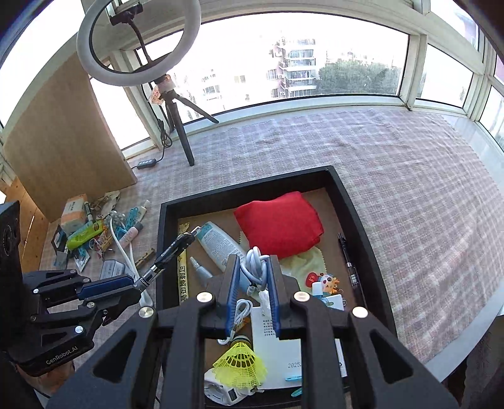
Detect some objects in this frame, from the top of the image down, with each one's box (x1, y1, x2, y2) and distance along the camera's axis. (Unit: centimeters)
1. black tray: [156, 166, 397, 408], 23.8 cm
2. red cloth: [234, 192, 324, 259], 27.2 cm
3. white plastic bottle: [135, 200, 151, 223], 37.8 cm
4. white plastic bottle: [197, 222, 250, 293], 28.8 cm
5. cartoon figurine: [306, 272, 340, 295], 23.8 cm
6. white calendar page: [250, 294, 347, 389], 18.0 cm
7. yellow shuttlecock: [213, 342, 267, 389], 18.1 cm

